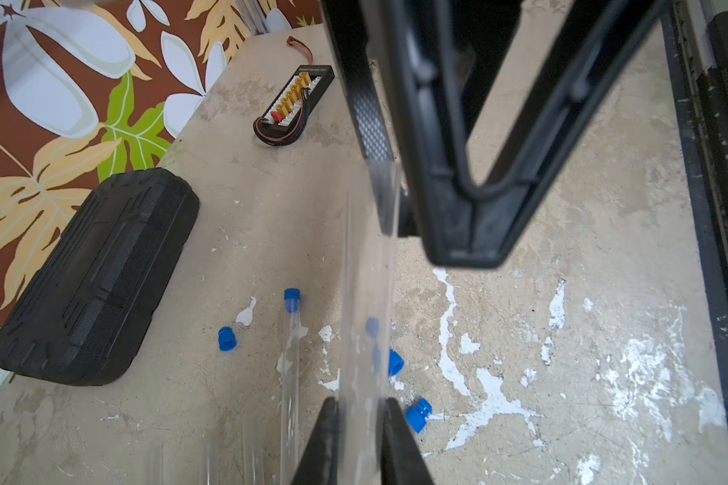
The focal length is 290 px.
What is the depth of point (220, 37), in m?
0.616
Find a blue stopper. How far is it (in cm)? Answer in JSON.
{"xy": [225, 333], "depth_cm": 29.7}
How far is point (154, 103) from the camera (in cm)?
51.6
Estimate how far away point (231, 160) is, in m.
0.453
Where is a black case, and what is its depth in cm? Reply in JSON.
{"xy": [72, 333], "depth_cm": 28.0}
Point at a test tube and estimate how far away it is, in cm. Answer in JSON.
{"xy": [291, 315], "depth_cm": 29.6}
